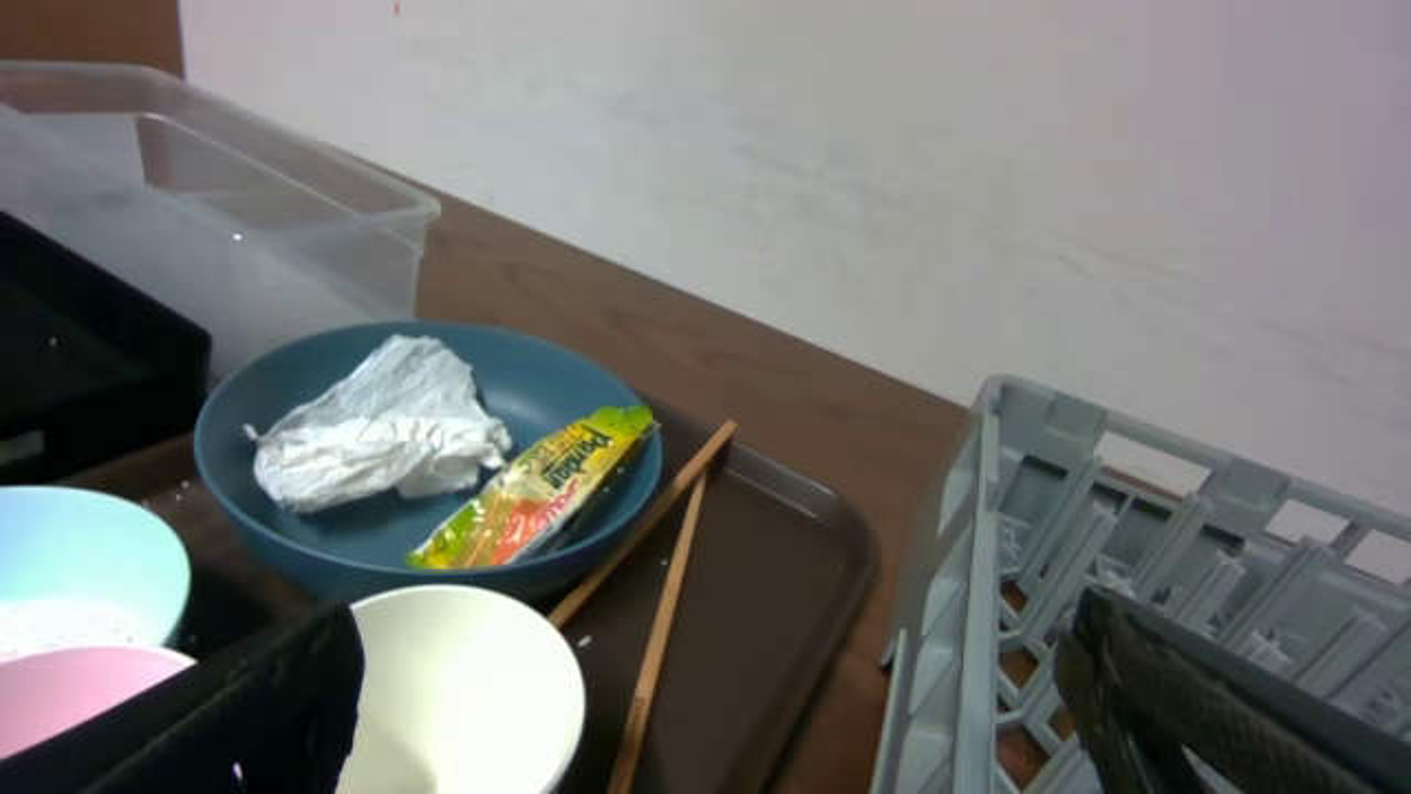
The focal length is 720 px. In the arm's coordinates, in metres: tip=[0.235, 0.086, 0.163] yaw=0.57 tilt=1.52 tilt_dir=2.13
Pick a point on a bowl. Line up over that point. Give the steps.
Bowl: pixel (437, 642)
Where the gripper would land: below the picture
Error right in the picture ≈ -0.056 m
Error up in the picture ≈ 0.076 m
Picture right, in the arm's axes = (cos(yaw), sin(yaw)) = (cos(0.57), sin(0.57)) = (0.842, 0.540)
Picture up, in the arm's axes = (-sin(yaw), cos(yaw)) = (-0.540, 0.842)
Move = error right * picture right + error up * picture up = -0.056 * (0.842, 0.540) + 0.076 * (-0.540, 0.842) = (-0.088, 0.034) m
Target = tip + move = (0.235, 0.086) + (-0.088, 0.034) = (0.147, 0.120) m
Distance to move = sqrt((-0.088)^2 + 0.034^2) = 0.094 m
Lined up to begin with (within 0.02 m)? 0.094 >= 0.02, so no
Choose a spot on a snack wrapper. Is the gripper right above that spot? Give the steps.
Snack wrapper: pixel (516, 514)
Where the gripper would land: below the picture
Error right in the picture ≈ -0.057 m
Error up in the picture ≈ 0.195 m
Picture right, in the arm's axes = (cos(yaw), sin(yaw)) = (cos(0.57), sin(0.57)) = (0.842, 0.540)
Picture up, in the arm's axes = (-sin(yaw), cos(yaw)) = (-0.540, 0.842)
Move = error right * picture right + error up * picture up = -0.057 * (0.842, 0.540) + 0.195 * (-0.540, 0.842) = (-0.153, 0.133) m
Target = tip + move = (0.235, 0.086) + (-0.153, 0.133) = (0.082, 0.219) m
Distance to move = sqrt((-0.153)^2 + 0.133^2) = 0.203 m
Lined up (within 0.02 m)? 0.203 >= 0.02, so no
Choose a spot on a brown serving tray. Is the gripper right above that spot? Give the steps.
Brown serving tray: pixel (781, 572)
Where the gripper would land: below the picture
Error right in the picture ≈ 0.075 m
Error up in the picture ≈ 0.216 m
Picture right, in the arm's axes = (cos(yaw), sin(yaw)) = (cos(0.57), sin(0.57)) = (0.842, 0.540)
Picture up, in the arm's axes = (-sin(yaw), cos(yaw)) = (-0.540, 0.842)
Move = error right * picture right + error up * picture up = 0.075 * (0.842, 0.540) + 0.216 * (-0.540, 0.842) = (-0.053, 0.222) m
Target = tip + move = (0.235, 0.086) + (-0.053, 0.222) = (0.182, 0.308) m
Distance to move = sqrt((-0.053)^2 + 0.222^2) = 0.228 m
Lined up (within 0.02 m)? 0.228 >= 0.02, so no
